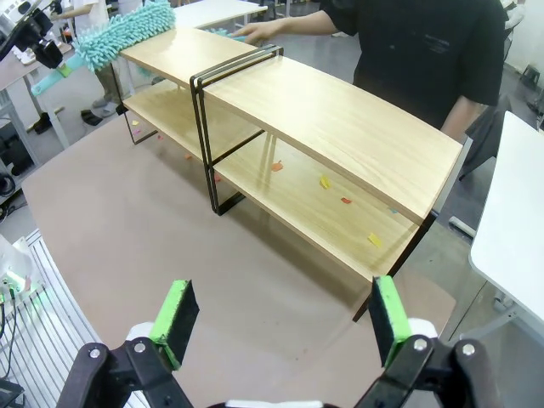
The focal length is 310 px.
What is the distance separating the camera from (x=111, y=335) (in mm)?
538

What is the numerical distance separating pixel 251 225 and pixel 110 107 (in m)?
2.172

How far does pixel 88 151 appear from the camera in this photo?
879 millimetres

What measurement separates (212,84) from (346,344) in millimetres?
539

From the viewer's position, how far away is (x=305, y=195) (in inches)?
22.82

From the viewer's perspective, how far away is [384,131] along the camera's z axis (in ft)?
1.396

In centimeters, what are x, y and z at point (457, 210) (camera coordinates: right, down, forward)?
(115.7, 0.2, 168.3)

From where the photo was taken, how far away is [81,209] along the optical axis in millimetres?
732

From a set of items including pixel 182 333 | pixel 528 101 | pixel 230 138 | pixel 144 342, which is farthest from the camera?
pixel 528 101

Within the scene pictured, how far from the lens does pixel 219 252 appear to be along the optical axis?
67.6 centimetres

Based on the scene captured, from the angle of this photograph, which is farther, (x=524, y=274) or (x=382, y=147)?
(x=524, y=274)

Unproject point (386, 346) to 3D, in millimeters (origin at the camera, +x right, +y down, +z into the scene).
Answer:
(42, 51, 101)

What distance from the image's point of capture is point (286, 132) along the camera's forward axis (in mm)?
411

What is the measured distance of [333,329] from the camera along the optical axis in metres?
0.574

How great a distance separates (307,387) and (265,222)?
1.264ft

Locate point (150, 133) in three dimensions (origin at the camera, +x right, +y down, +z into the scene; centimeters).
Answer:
(-40.1, -25.2, 93.2)

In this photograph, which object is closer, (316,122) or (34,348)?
(316,122)

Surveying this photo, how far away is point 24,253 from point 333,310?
94.3 centimetres

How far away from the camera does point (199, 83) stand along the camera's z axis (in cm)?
46.4

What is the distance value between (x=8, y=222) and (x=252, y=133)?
2.003 m

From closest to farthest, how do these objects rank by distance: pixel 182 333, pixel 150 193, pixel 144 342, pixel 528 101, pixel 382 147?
pixel 144 342 → pixel 182 333 → pixel 382 147 → pixel 150 193 → pixel 528 101

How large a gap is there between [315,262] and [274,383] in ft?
0.912
